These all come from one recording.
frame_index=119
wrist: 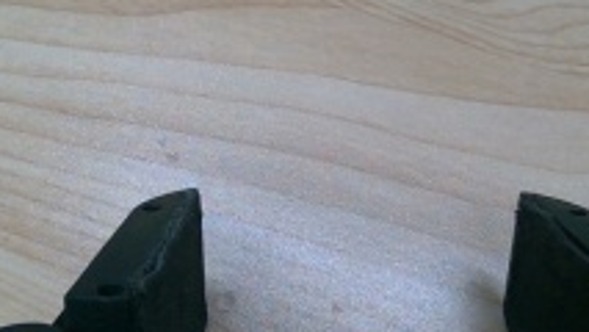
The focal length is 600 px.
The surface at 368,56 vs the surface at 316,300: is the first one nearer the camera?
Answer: no
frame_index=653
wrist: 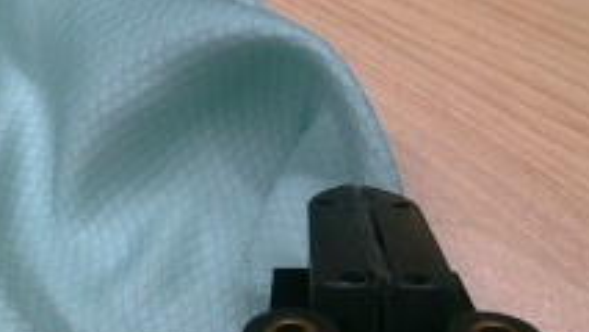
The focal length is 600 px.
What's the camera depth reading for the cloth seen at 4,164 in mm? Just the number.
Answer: 144
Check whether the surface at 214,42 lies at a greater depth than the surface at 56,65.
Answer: no
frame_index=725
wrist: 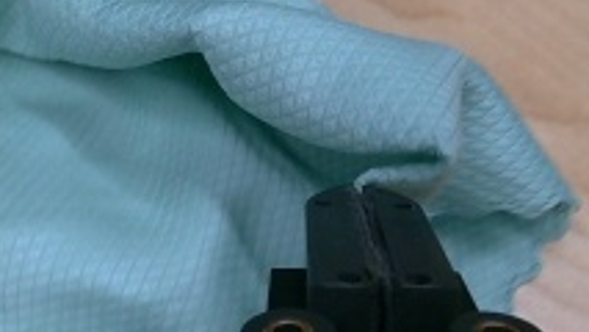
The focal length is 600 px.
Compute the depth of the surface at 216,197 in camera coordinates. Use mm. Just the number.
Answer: 135
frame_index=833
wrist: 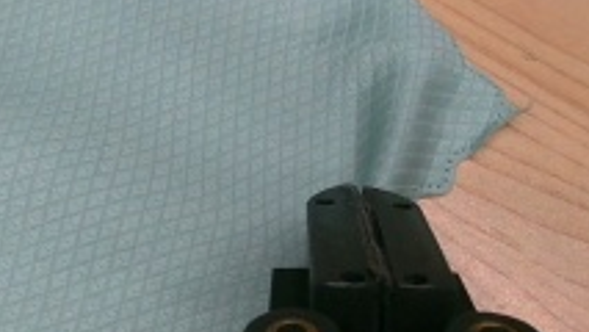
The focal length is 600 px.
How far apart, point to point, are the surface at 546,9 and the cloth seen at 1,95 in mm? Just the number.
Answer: 119
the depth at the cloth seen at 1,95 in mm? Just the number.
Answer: 116
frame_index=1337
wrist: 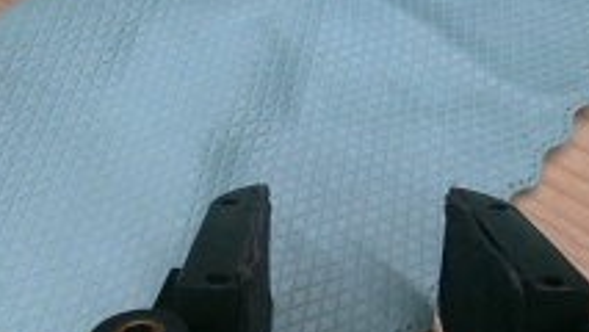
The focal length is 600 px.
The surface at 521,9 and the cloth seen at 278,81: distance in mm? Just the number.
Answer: 69
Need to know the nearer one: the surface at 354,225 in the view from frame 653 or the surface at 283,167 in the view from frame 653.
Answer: surface at 354,225 in the view from frame 653
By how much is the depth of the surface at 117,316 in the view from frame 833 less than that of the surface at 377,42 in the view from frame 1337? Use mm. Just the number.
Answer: 51
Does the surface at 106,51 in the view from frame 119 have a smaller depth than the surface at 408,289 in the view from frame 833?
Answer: no
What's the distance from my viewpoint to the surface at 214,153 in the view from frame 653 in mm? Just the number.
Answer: 131
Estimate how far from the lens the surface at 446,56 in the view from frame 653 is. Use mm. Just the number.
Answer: 166
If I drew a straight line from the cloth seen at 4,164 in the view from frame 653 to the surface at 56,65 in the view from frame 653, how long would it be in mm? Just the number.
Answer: 27
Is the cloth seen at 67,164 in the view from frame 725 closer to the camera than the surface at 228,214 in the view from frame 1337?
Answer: no
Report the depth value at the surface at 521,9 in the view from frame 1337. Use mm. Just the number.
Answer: 162
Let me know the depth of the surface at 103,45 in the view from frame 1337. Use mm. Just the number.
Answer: 154
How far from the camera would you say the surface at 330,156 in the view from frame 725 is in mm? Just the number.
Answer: 134
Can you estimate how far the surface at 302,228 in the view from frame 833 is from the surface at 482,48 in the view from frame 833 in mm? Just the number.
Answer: 59
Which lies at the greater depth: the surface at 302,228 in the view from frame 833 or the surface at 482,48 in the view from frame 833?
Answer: surface at 482,48 in the view from frame 833
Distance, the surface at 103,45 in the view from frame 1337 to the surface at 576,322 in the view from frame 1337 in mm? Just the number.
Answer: 127
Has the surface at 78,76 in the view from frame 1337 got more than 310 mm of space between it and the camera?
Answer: no
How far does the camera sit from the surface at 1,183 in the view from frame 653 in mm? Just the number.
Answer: 142
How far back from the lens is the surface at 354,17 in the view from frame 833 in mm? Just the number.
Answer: 133
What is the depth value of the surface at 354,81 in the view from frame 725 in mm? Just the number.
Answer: 116
